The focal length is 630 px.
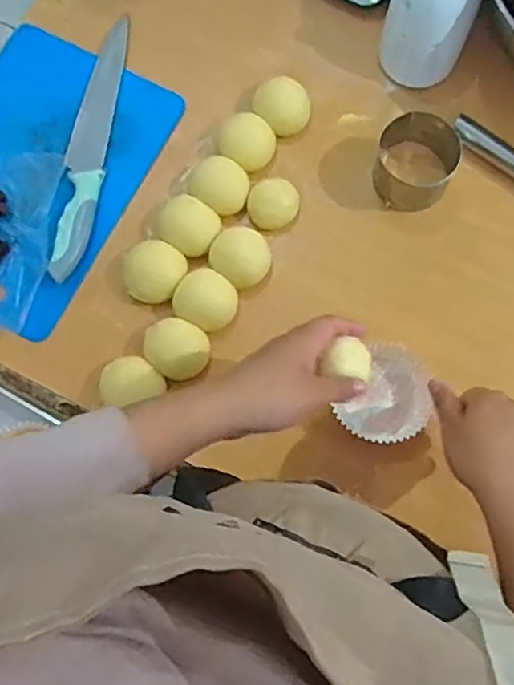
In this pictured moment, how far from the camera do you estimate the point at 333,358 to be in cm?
47.0

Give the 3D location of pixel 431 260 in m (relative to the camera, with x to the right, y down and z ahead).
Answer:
(0.177, -0.083, 0.632)

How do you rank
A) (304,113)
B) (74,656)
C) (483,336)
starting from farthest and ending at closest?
1. (304,113)
2. (483,336)
3. (74,656)

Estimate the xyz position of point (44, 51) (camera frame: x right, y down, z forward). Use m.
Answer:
(-0.220, -0.303, 0.686)

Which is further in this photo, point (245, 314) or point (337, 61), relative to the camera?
point (337, 61)

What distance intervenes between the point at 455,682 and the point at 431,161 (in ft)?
1.829

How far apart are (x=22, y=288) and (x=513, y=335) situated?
47.7 centimetres

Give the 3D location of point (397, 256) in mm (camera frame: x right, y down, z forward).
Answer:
(144, -87, 636)

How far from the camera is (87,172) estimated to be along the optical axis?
650 millimetres

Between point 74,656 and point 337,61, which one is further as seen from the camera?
point 337,61

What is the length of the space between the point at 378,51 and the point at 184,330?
37.2cm

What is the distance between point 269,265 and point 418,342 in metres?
0.166

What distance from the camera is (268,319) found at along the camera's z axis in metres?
0.624

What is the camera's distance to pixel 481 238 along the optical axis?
2.072ft

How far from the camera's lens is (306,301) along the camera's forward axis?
63.1 centimetres

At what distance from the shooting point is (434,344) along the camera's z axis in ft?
1.998

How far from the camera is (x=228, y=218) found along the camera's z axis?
649 millimetres

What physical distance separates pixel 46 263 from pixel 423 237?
37.3 centimetres

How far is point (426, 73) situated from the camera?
655mm

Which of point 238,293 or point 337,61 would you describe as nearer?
point 238,293

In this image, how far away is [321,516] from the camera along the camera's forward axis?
0.378m

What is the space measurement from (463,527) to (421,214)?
12.33 inches

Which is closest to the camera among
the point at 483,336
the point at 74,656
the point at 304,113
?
the point at 74,656
